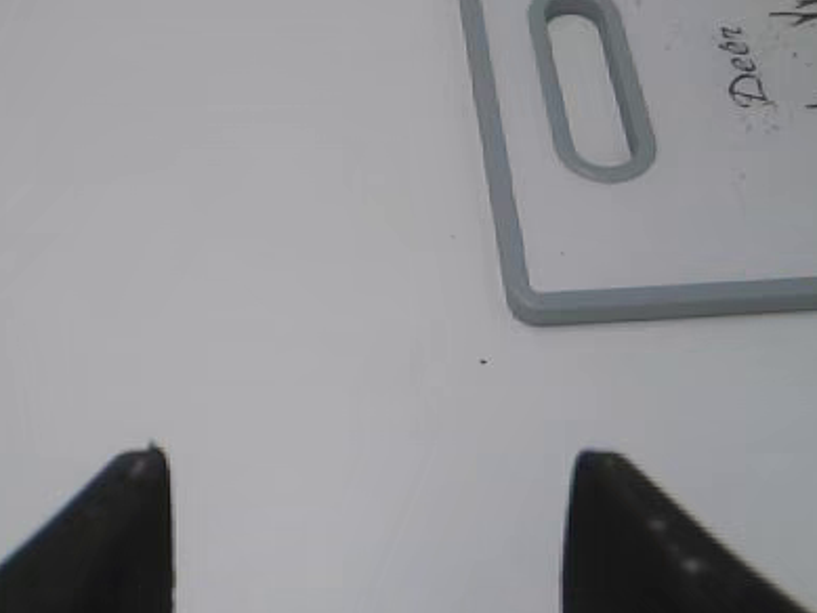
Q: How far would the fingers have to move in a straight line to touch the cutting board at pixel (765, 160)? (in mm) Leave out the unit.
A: 337
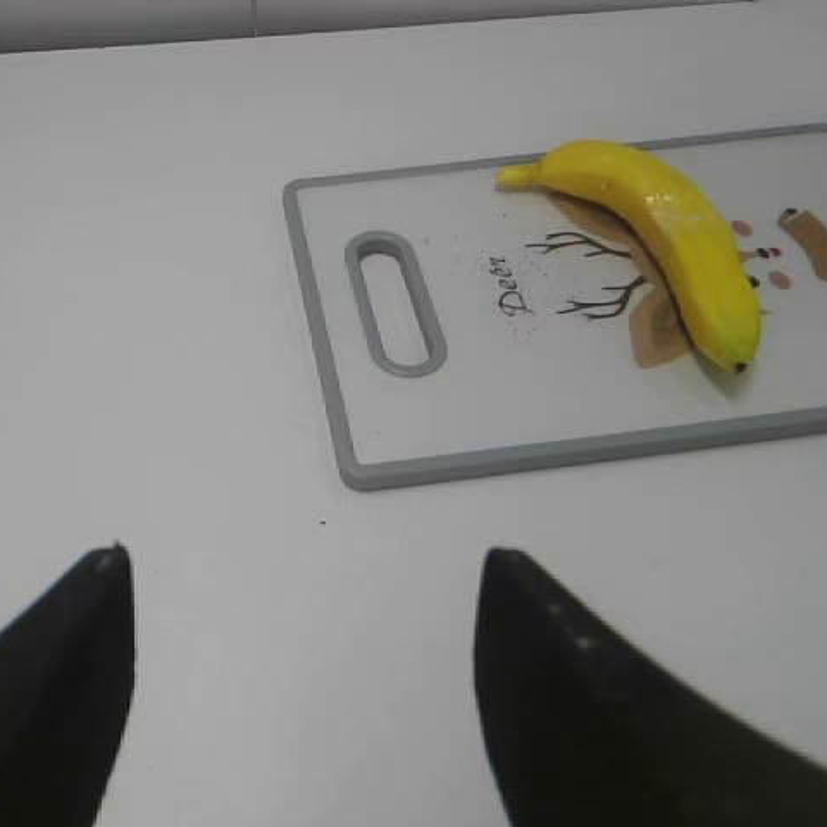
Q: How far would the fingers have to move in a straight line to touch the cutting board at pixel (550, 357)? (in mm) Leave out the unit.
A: 343
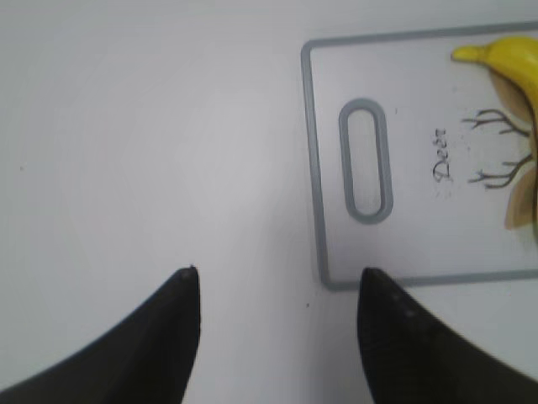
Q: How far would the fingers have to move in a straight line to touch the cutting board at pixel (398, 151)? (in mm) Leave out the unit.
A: 264
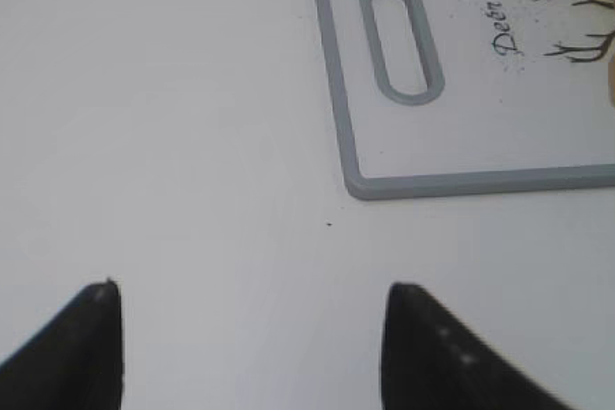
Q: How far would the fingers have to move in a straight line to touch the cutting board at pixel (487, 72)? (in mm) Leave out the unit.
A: 340
